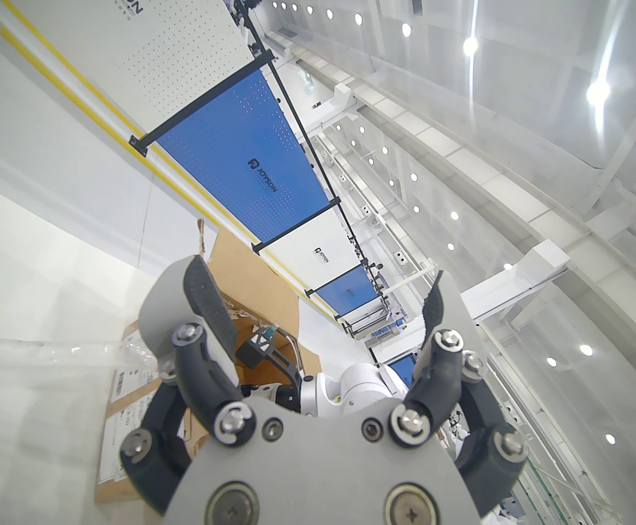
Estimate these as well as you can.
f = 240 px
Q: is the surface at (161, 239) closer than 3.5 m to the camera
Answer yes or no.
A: Yes
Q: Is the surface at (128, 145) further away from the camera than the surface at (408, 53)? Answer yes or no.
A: No
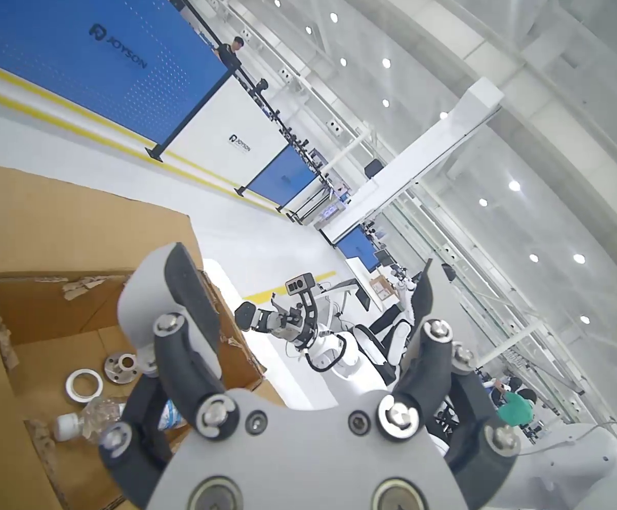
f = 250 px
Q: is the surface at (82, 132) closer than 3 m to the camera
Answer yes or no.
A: Yes
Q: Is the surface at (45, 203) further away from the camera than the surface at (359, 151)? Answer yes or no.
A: No
